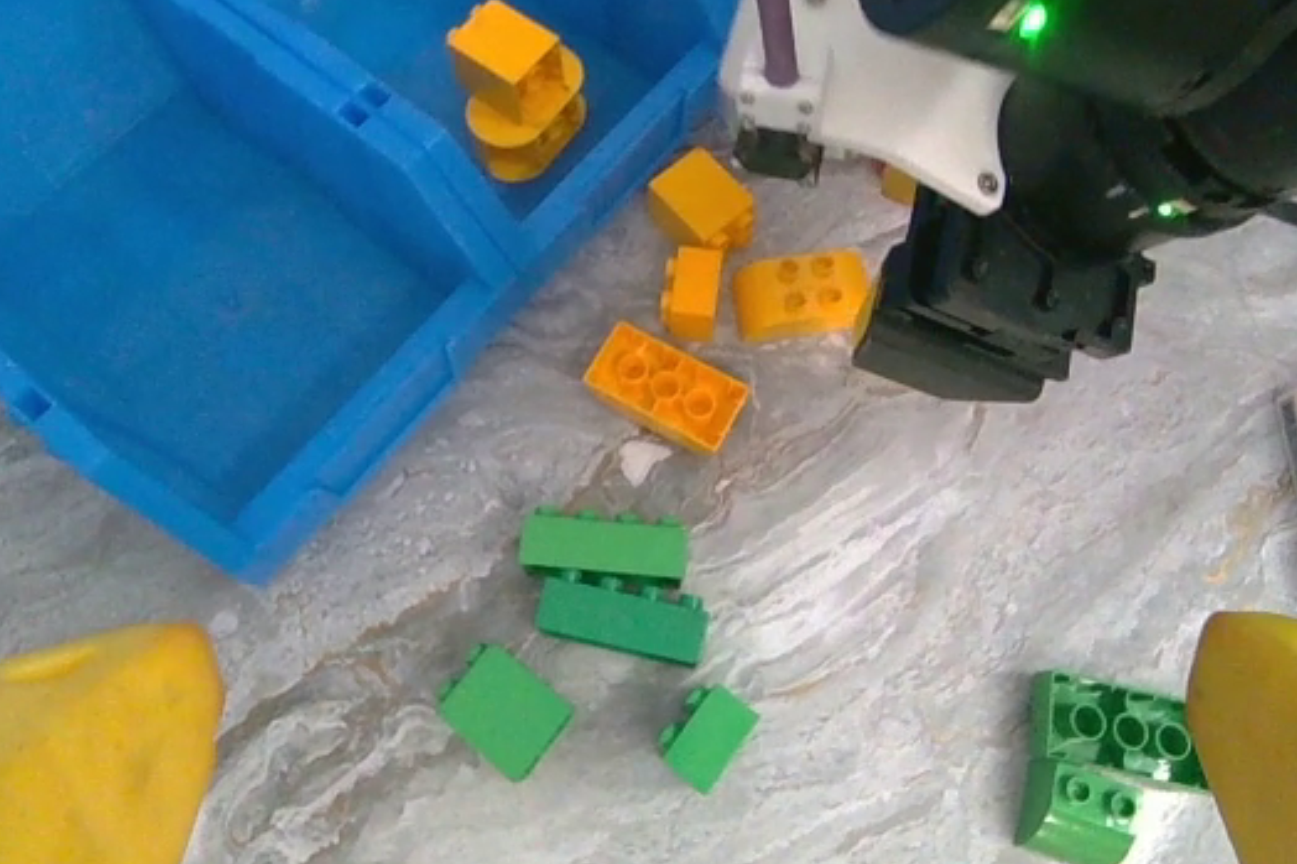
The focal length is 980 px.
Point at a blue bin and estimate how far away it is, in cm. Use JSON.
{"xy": [191, 206], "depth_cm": 45.9}
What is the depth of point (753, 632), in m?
0.392
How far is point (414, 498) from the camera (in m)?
0.410
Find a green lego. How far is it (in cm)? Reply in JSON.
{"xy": [501, 704], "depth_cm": 34.8}
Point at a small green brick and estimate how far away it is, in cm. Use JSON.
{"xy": [632, 617], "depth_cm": 36.3}
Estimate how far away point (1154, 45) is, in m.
0.161
